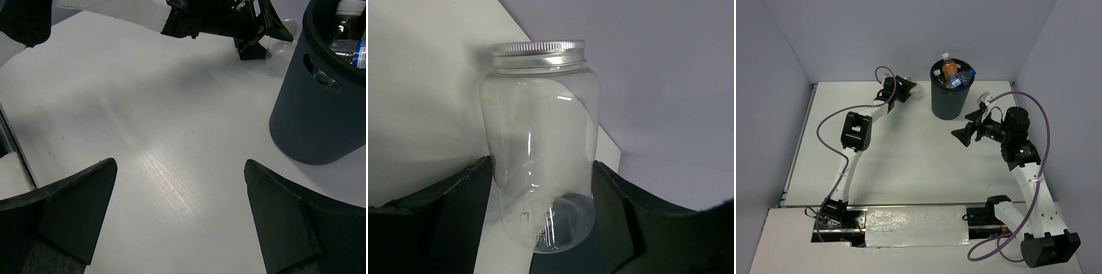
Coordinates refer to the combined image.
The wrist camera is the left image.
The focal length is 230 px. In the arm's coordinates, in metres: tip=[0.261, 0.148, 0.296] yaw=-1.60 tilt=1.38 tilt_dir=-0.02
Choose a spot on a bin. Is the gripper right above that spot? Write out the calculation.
Bin: at (309, 119)
Going straight down, the gripper lands at: (193, 222)
Gap right in the picture ≈ 0.173 m
Gap up in the picture ≈ 0.120 m
Picture right, in the arm's axes = (cos(yaw), sin(yaw)) = (cos(-1.60), sin(-1.60)) = (-0.029, -1.000)
Picture up, in the arm's axes = (-sin(yaw), cos(yaw)) = (1.000, -0.029)
Move = gap right × picture right + gap up × picture up = 0.173 × (-0.029, -1.000) + 0.120 × (1.000, -0.029) = (0.115, -0.176) m
Target = tip + move = (0.261, 0.148) + (0.115, -0.176) = (0.376, -0.028) m
Length of the move = √(0.115² + (-0.176)²) = 0.210 m
Lined up (within 0.02 m)? 0.210 ≥ 0.02, so no
